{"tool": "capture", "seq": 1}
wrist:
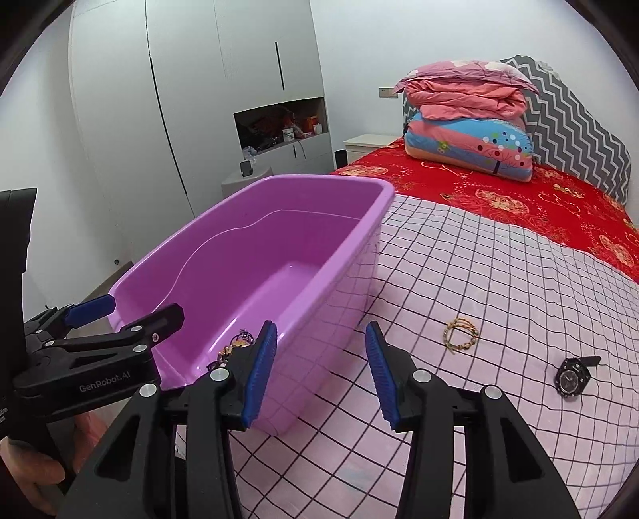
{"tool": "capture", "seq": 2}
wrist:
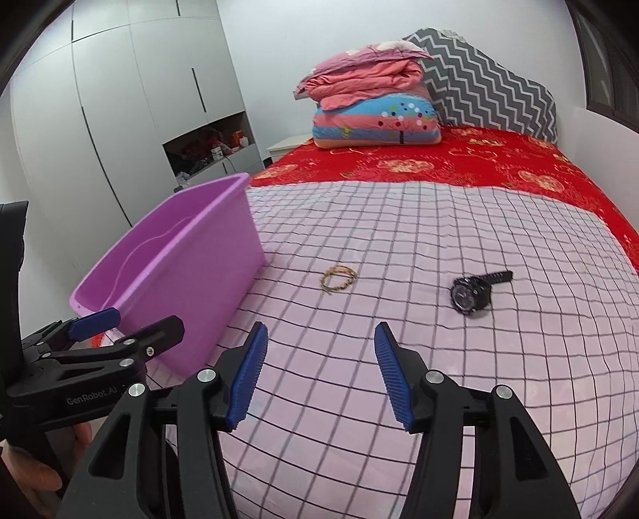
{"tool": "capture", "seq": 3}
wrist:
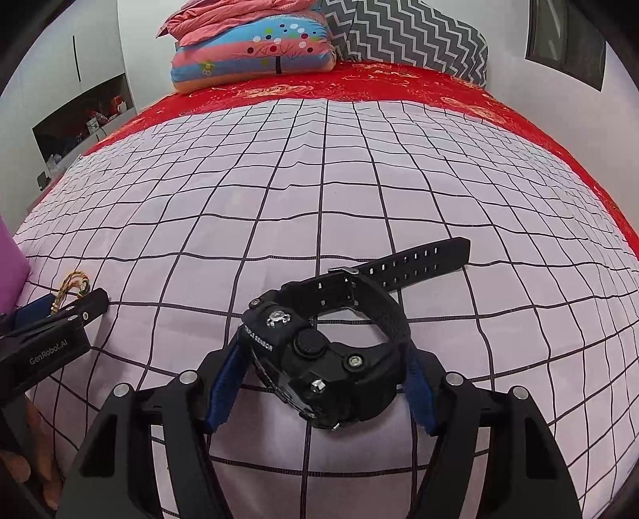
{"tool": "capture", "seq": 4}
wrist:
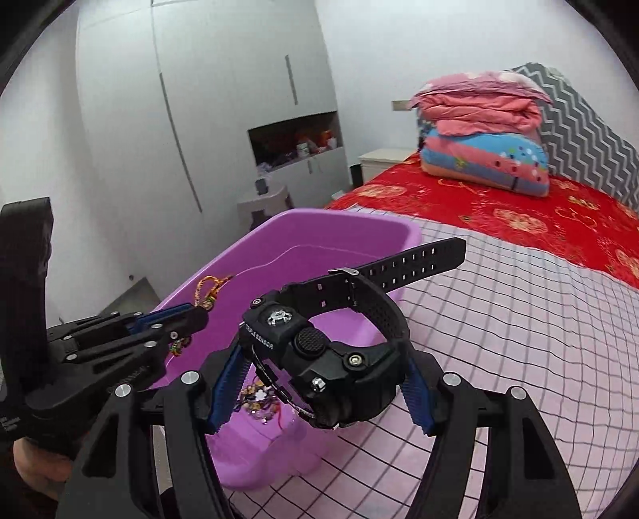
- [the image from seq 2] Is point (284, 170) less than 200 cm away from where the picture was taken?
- yes
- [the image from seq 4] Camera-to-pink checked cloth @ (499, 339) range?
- 33.5 cm
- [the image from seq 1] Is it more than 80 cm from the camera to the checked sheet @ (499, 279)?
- no
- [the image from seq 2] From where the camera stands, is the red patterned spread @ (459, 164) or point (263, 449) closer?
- point (263, 449)
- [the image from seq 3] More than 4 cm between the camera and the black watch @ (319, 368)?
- yes
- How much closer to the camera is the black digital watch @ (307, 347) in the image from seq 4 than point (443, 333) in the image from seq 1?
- 25.1 cm
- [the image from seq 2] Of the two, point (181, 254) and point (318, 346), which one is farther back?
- point (318, 346)
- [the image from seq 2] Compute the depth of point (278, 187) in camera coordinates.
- 85.7 cm
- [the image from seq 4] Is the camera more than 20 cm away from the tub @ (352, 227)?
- yes
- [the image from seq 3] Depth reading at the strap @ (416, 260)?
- 12.9 cm
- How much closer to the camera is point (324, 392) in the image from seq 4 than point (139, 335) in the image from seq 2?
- 3.1 cm
